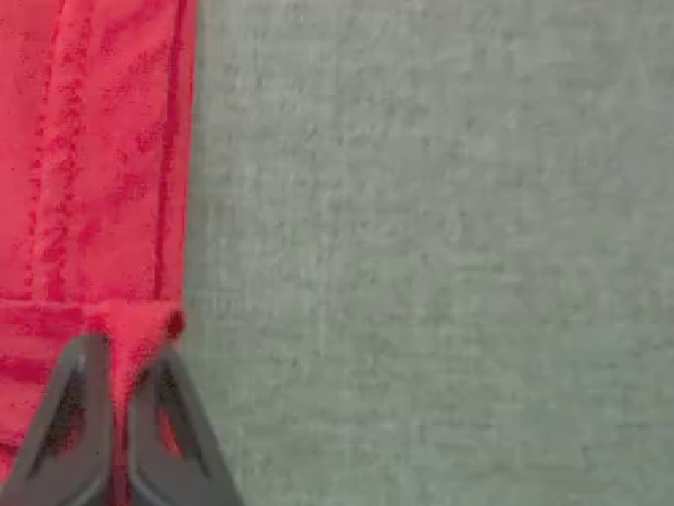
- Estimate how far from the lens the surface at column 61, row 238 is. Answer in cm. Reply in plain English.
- The surface at column 61, row 238 sits 10.8cm from the camera.
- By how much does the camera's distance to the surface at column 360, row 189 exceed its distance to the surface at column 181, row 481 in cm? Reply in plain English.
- Relative to the camera, the surface at column 360, row 189 is deeper than the surface at column 181, row 481 by 4.8cm.
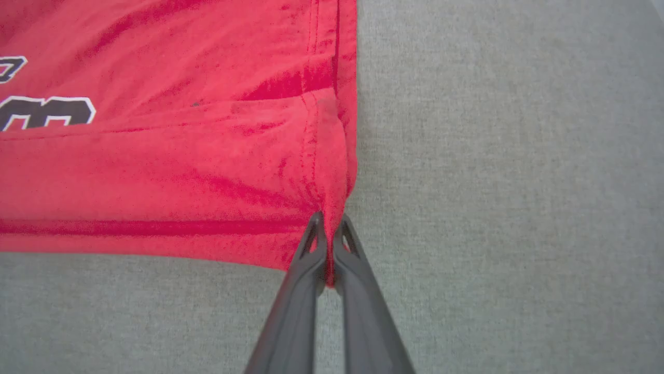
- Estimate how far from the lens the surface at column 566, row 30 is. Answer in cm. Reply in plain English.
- The surface at column 566, row 30 sits 17.6cm from the camera.
